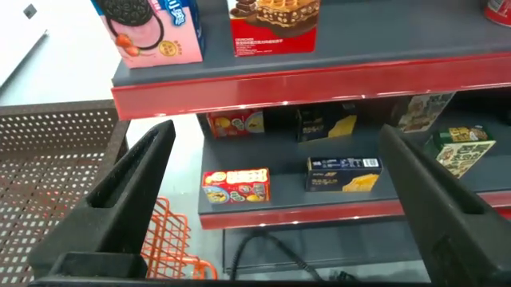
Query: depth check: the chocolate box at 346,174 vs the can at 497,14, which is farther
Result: The chocolate box.
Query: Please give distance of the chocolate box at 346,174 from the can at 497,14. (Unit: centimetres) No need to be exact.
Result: About 39 cm.
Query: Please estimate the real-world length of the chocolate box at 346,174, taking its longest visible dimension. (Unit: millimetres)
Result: About 166 mm.
